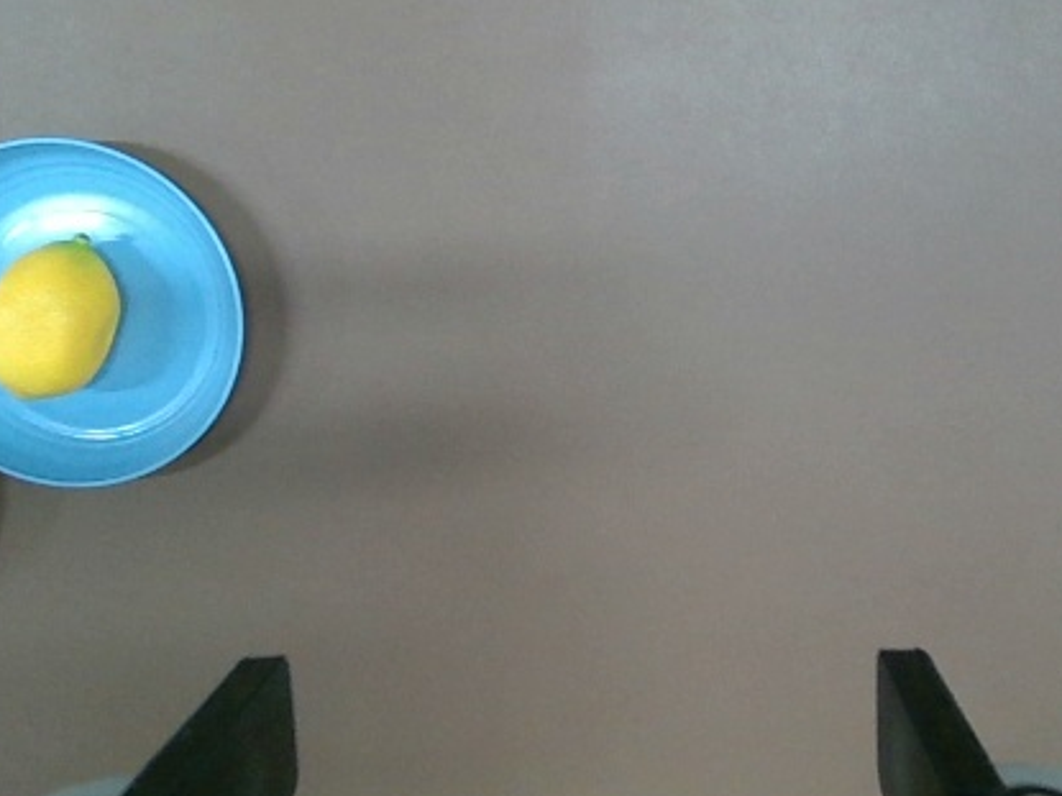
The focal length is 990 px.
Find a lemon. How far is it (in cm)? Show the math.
Position in the image: (47, 326)
Opposite edges: (25, 255), (71, 391)
Size in pixels = √((71 − 25)² + (391 − 255)²) = 144 px
Actual size ≈ 7.6 cm
Depth = focal length × actual size / size in pixels = 990 × 7.6 / 144 = 52.2 cm
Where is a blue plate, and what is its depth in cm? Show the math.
Position in the image: (14, 198)
Opposite edges: (61, 139), (61, 485)
Size in pixels = 485 − 139 = 346 px
Actual size ≈ 19.7 cm
Depth = focal length × actual size / size in pixels = 990 × 19.7 / 346 = 56.4 cm
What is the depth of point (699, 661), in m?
0.621
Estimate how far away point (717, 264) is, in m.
0.581
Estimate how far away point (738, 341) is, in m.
0.588
